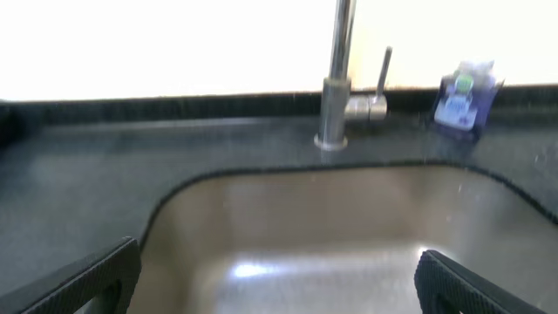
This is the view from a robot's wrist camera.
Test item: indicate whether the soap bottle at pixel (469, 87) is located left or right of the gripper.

Right

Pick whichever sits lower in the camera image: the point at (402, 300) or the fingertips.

The point at (402, 300)

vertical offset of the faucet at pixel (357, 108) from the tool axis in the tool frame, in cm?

4.7 centimetres down

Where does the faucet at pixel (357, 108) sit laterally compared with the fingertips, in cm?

10.1 centimetres to the right

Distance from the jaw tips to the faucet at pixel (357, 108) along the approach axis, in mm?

~296 millimetres

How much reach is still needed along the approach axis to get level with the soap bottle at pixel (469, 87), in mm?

~329 millimetres

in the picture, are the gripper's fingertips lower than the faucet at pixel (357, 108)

Yes

